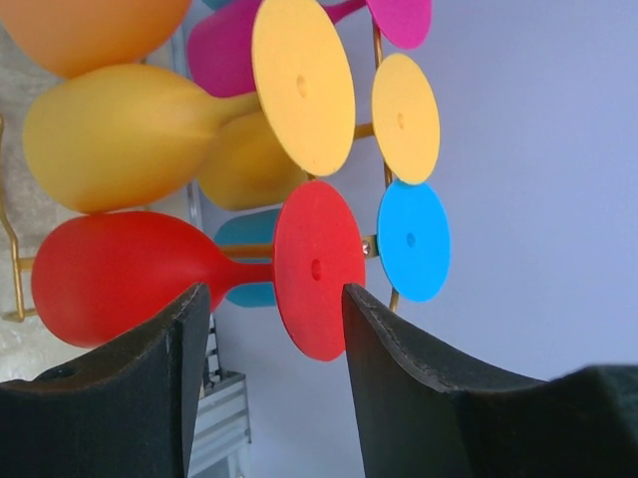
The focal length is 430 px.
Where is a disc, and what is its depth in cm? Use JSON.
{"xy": [414, 236], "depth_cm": 26.0}
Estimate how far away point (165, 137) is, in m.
0.21
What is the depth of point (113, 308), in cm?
22.6
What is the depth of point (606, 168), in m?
0.29
